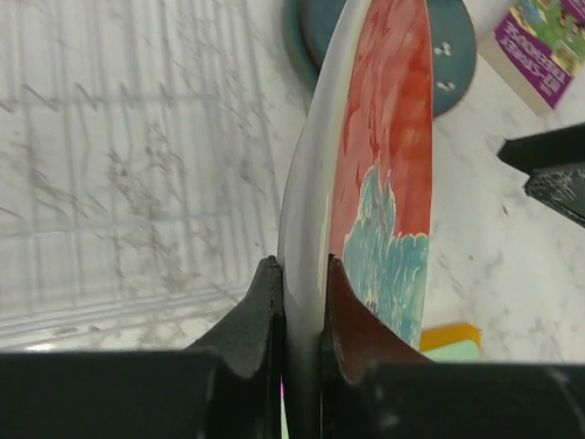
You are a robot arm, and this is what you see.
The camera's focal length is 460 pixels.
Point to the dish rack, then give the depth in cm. (83, 105), 40.6 cm
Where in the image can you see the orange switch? No orange switch in view, so I can't say.
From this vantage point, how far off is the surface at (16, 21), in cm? It's roughly 39.9 cm from the lens.
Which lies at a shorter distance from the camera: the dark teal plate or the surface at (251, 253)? The surface at (251, 253), it seems.
